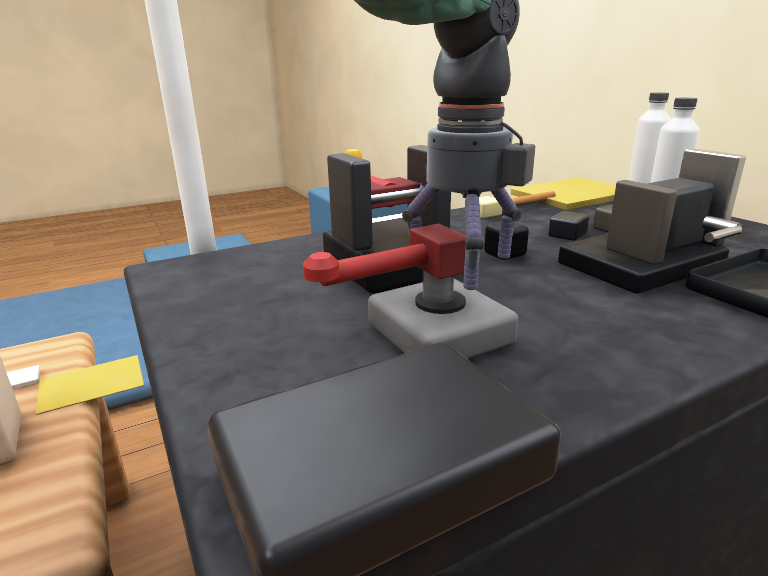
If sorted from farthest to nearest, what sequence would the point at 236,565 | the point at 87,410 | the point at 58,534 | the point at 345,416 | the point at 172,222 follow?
the point at 172,222
the point at 87,410
the point at 58,534
the point at 345,416
the point at 236,565

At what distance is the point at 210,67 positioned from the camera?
13.519ft

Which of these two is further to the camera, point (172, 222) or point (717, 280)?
point (172, 222)

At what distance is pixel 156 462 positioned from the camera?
1.463 m

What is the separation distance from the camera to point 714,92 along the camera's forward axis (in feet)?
4.521

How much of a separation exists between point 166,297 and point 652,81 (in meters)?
1.495

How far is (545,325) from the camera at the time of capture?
60.4cm

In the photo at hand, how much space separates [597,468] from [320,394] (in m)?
0.240

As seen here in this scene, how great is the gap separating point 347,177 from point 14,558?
641 mm

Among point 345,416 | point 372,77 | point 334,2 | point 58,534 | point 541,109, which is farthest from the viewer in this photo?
point 334,2

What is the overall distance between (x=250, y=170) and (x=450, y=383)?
4.459 metres

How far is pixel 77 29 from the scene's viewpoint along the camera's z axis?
11.921ft

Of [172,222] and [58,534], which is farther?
[172,222]

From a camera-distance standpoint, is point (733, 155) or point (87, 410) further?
point (87, 410)

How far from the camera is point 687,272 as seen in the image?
2.345ft

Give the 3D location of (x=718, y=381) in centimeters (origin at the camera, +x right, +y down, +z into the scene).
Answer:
(32.2, 9.0, 49.7)

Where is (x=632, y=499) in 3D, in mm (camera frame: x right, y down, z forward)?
(233, 199, 486)

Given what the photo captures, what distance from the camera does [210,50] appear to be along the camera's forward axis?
4.080 meters

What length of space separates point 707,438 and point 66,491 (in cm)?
83.6

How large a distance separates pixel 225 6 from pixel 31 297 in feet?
9.219

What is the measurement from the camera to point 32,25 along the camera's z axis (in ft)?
11.513

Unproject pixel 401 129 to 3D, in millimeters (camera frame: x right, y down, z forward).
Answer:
(95, -857, 2796)

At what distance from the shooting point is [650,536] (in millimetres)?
537
